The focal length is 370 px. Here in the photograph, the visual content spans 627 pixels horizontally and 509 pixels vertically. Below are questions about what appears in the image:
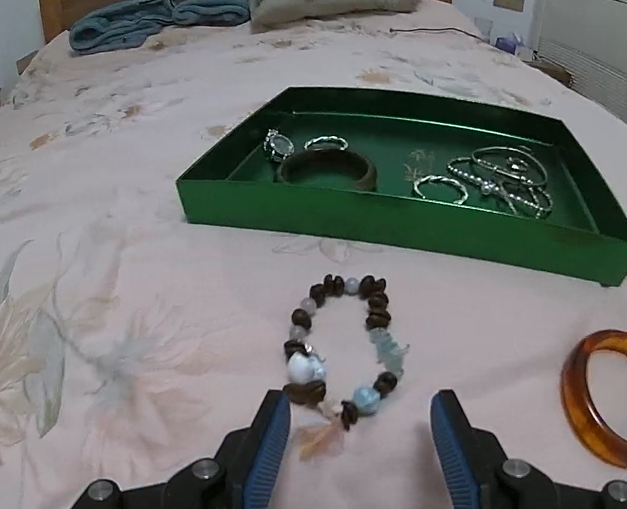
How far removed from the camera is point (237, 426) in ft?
0.44

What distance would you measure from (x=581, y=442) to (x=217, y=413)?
0.521ft

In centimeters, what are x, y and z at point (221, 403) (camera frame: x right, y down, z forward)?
(-4.1, 6.1, 14.4)

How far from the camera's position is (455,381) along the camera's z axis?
0.471 feet

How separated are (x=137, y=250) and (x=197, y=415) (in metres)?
0.13

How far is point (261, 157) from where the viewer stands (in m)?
0.31

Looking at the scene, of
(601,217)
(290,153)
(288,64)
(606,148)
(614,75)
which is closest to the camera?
(601,217)

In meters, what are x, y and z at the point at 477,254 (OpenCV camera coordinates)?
(0.094, -0.002, 0.197)

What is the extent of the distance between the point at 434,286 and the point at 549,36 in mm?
1850

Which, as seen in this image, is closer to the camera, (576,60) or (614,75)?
(614,75)

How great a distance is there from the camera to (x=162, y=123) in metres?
0.41

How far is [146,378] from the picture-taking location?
0.15 m

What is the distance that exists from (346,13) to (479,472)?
3.987 feet

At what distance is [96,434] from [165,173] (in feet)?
0.75

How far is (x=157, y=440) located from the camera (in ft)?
0.43

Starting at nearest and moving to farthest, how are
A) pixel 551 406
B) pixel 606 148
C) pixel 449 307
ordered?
pixel 551 406, pixel 449 307, pixel 606 148

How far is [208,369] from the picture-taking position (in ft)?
0.52

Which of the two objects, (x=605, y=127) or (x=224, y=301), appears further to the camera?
(x=605, y=127)

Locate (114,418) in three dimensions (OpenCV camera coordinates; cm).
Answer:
(-9.4, 7.0, 13.9)

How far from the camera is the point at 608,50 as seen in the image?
0.92 m

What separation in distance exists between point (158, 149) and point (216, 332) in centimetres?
25.6

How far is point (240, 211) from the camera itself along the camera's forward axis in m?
0.23

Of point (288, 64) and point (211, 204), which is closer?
point (211, 204)
